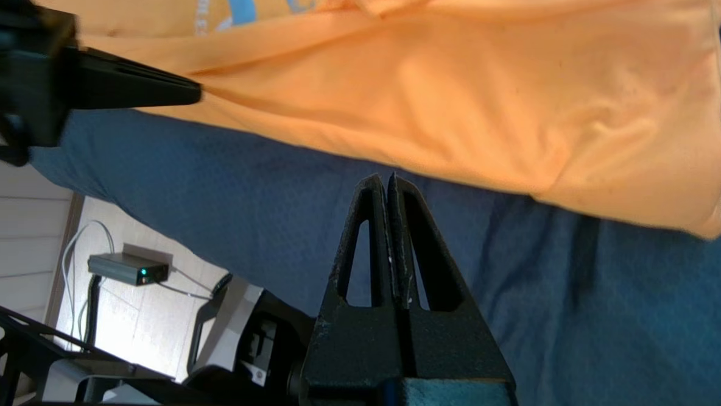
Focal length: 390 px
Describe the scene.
An orange cloth lies over a larger dark blue cloth, with two black gripper parts reaching in from the left and the bottom. At the lower left, a small dark box with a lit green-blue indicator sits on a light floor among some cables. Other black equipment is partly visible along the bottom left edge.

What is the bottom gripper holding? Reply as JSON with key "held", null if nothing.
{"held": null}

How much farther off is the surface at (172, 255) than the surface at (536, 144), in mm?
I'd say 910 millimetres.

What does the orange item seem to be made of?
It seems to be made of soft, smooth fabric.

